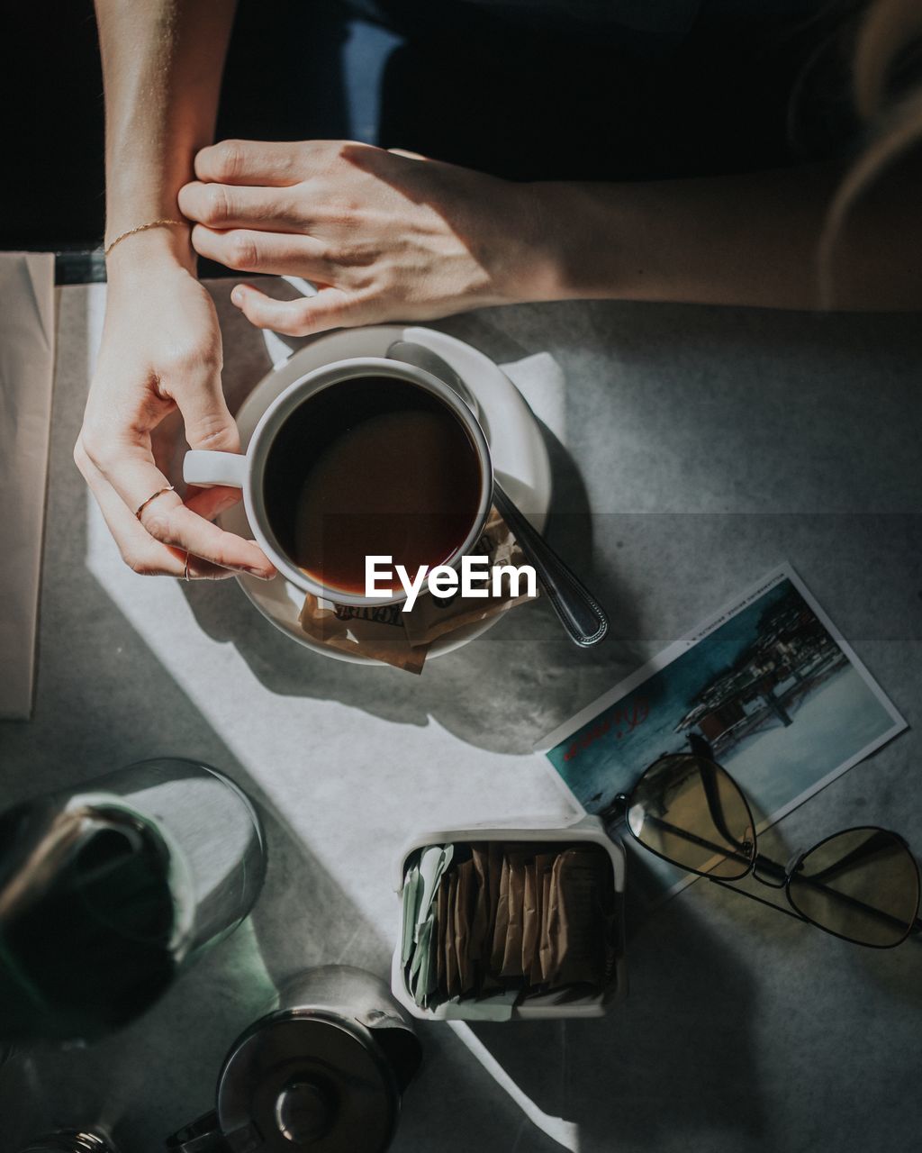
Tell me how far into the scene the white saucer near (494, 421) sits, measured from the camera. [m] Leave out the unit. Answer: 0.437
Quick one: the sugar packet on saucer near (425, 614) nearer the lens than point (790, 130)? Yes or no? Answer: yes
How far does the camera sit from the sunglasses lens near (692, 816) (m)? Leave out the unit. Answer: 0.469
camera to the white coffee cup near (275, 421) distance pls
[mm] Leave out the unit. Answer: 388
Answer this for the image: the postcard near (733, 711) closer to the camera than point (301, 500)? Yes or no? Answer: no
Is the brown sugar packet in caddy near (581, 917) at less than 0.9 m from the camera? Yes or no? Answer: yes
